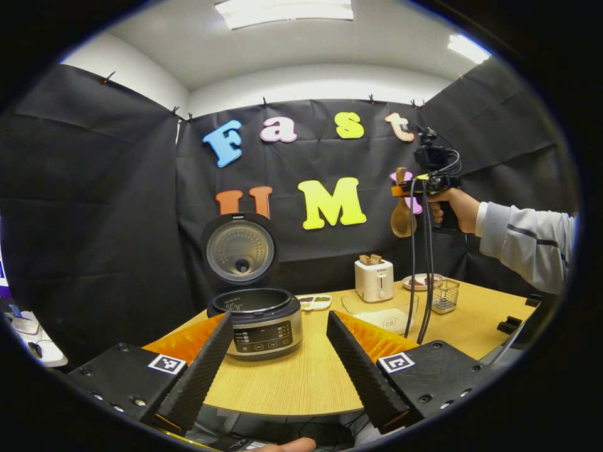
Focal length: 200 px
The estimated depth of point <389, 122> from the camera is 1067 mm.
The camera is separated from point <266, 358> by 362 mm.
How much farther point <198, 142> is than point <137, 157> from the camera: 362 mm.
Along the camera's viewing axis, point <319, 175> is 1073 mm out.
By my estimate, point <283, 199> is 1047 mm from the camera.
The camera is separated from point <350, 314> by 613 mm.
